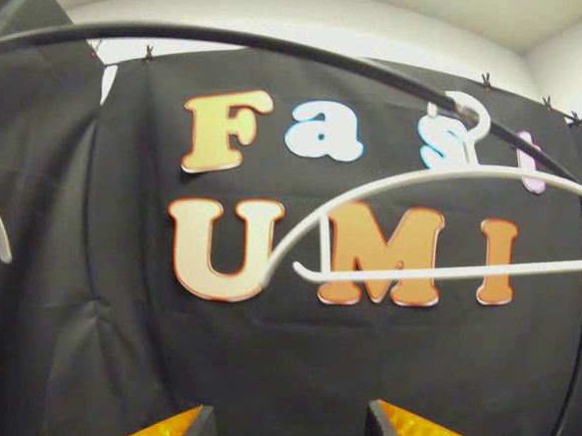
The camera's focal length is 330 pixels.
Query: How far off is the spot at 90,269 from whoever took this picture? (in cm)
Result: 76.1 cm.
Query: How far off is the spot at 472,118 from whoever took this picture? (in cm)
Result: 22.9 cm.
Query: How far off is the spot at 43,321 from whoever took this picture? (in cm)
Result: 57.5 cm.
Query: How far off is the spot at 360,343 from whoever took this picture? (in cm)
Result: 79.6 cm.
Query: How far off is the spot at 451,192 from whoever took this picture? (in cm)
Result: 85.6 cm.
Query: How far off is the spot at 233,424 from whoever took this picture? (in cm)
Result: 77.9 cm.
